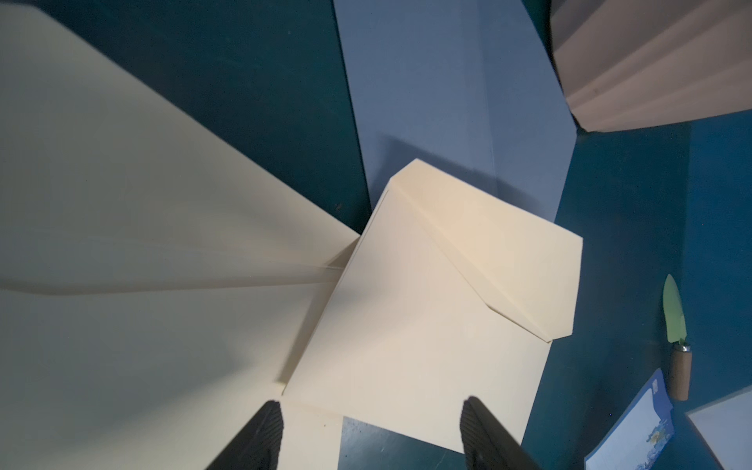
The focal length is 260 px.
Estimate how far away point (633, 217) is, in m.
0.324
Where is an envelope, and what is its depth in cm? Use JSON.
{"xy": [427, 317], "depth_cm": 15.8}
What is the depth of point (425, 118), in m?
0.153
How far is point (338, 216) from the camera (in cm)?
13.1
